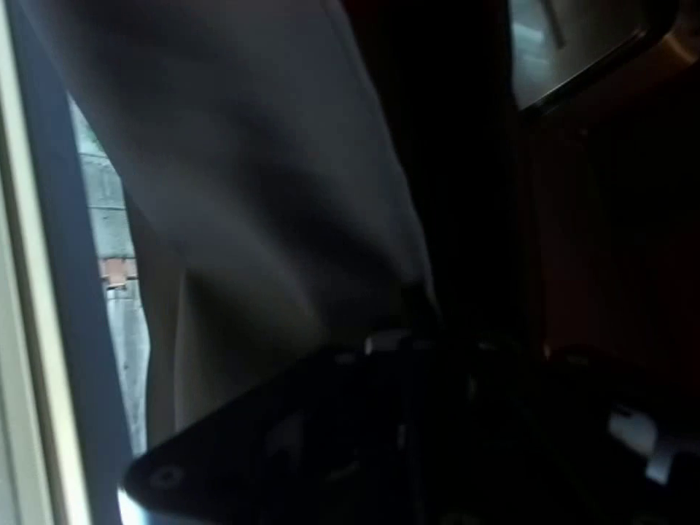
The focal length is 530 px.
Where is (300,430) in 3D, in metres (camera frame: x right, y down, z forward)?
(-0.010, 0.033, 0.104)

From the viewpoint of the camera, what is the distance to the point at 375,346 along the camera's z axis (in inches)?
5.30

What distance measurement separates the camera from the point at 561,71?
0.724m

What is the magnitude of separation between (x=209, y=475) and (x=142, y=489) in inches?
0.41

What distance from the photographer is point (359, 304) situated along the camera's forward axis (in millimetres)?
198

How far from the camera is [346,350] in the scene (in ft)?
0.397

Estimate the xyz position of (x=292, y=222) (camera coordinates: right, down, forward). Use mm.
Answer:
(-22, -15, 199)

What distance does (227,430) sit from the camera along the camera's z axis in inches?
3.75

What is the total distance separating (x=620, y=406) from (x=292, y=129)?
0.451 ft

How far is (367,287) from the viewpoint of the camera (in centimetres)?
19.8

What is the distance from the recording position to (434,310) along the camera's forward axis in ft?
0.496

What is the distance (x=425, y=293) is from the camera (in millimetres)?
163

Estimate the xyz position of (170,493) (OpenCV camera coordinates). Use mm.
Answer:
(-28, 36, 81)

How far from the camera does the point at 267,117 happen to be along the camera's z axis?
0.196 metres
